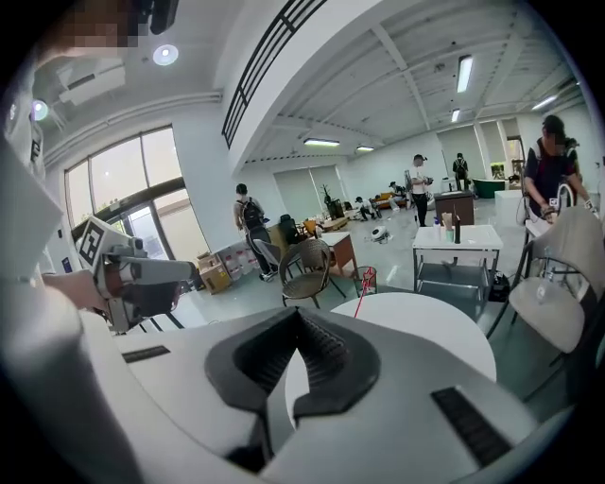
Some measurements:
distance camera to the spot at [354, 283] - 130 centimetres.
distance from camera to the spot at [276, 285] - 241 centimetres.
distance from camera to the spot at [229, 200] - 347 centimetres.
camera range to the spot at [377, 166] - 497 centimetres.
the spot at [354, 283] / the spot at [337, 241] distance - 64 centimetres.
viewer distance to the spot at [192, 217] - 312 centimetres.
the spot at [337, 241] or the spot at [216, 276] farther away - The spot at [216, 276].
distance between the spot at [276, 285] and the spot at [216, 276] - 131 centimetres.
